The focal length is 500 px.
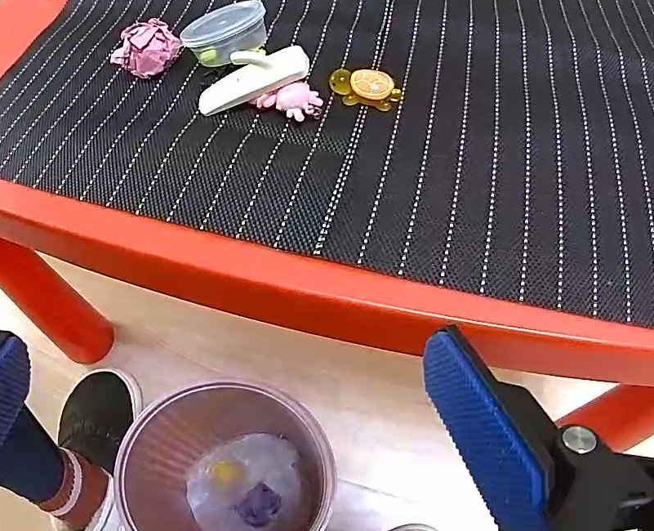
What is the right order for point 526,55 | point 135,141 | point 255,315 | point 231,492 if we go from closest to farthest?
point 255,315 → point 135,141 → point 526,55 → point 231,492

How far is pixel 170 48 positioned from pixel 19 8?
25.3 centimetres

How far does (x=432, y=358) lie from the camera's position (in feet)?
0.386

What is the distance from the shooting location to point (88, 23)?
360 millimetres

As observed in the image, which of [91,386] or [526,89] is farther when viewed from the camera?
[91,386]

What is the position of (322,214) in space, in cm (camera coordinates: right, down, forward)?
(-0.2, -2.5, 25.2)

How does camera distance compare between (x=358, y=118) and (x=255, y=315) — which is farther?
(x=358, y=118)

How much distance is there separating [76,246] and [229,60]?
150 millimetres

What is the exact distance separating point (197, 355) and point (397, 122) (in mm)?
527

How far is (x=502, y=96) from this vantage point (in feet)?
0.953

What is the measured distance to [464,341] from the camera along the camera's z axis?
0.367 feet

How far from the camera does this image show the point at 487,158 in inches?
10.53

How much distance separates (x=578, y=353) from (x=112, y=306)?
700 millimetres

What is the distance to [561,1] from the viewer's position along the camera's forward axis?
347 mm

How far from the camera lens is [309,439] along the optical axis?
0.476 metres

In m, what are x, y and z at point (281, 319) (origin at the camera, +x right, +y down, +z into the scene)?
(-0.023, 0.028, 0.258)

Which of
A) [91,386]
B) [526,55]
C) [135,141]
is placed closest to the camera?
[135,141]

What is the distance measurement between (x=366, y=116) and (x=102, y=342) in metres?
0.582

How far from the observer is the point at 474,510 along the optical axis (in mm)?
590

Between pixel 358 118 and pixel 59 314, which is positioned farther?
pixel 59 314

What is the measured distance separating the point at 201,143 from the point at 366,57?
12.6 centimetres

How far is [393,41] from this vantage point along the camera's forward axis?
12.60 inches

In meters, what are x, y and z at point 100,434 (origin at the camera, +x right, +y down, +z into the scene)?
(-0.281, 0.229, 0.582)
